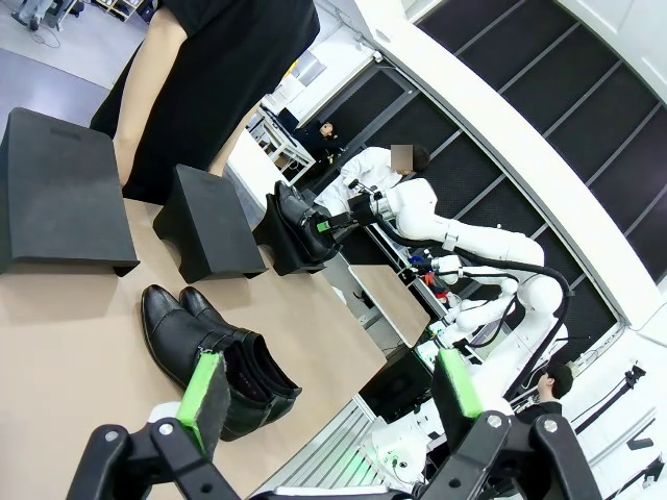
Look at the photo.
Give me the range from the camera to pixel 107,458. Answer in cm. ~8.5 centimeters
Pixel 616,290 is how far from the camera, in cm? ~332.9 centimeters
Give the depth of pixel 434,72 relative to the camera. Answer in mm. ~4256 millimeters
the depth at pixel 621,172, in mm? ~3337 millimeters
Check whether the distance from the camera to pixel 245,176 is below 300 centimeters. yes
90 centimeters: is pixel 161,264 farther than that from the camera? no
